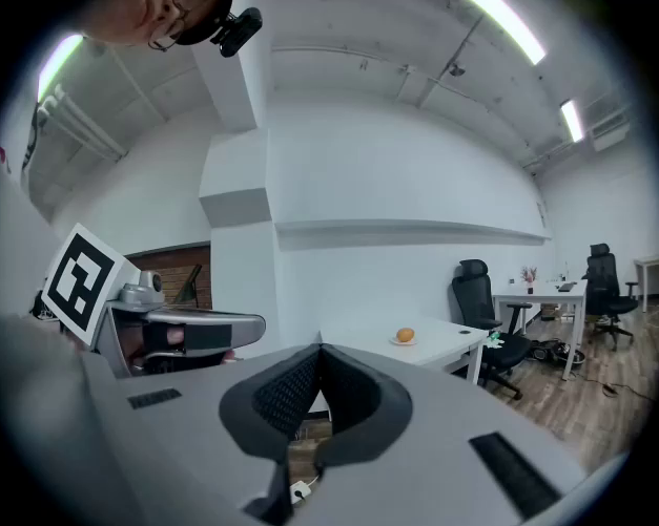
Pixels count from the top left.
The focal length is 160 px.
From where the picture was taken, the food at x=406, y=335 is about 669 millimetres away.
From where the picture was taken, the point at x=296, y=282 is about 1031 millimetres away.
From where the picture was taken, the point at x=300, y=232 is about 1074 millimetres away.
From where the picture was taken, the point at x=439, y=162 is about 1184 millimetres away.
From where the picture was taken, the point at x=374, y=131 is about 1112 millimetres away.
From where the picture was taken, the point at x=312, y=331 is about 1005 millimetres away.
